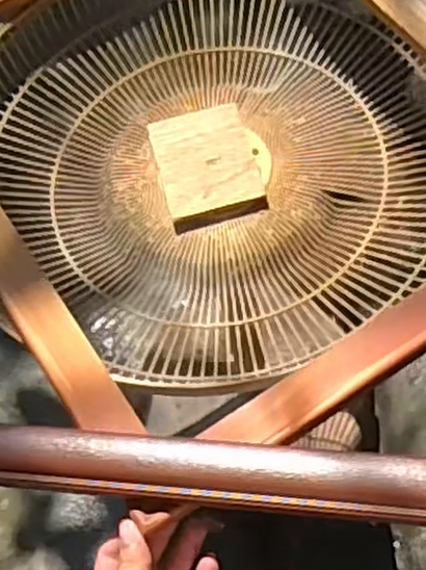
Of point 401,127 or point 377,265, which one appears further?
point 401,127

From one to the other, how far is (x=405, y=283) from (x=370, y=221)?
0.08 m

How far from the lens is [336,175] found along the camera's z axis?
0.68 m

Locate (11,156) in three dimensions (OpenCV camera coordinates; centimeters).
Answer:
(-17.5, -11.0, 72.6)

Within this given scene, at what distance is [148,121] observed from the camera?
72.5 cm

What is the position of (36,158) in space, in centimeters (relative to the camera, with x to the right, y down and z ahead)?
(-15.5, -11.0, 73.3)

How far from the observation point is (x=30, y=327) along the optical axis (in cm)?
56.0

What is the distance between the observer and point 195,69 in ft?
2.50

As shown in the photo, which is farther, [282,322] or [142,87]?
[142,87]

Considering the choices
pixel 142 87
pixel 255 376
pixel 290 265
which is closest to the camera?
pixel 255 376

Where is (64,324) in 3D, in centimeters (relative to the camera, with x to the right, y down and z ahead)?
(-10.2, 2.8, 55.9)

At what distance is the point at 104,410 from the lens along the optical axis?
0.52 m

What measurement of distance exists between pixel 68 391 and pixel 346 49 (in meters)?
0.41

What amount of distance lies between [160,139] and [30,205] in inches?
4.92

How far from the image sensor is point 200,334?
618 millimetres

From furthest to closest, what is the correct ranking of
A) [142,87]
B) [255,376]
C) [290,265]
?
[142,87] > [290,265] > [255,376]

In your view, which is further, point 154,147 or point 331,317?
point 154,147

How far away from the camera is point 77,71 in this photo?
0.77 meters

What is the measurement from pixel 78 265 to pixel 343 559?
0.89 metres

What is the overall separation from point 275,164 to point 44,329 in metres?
0.25

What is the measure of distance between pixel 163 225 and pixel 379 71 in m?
0.24

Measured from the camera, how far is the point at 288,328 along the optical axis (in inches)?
24.28

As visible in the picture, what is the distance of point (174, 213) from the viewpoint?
0.67 meters
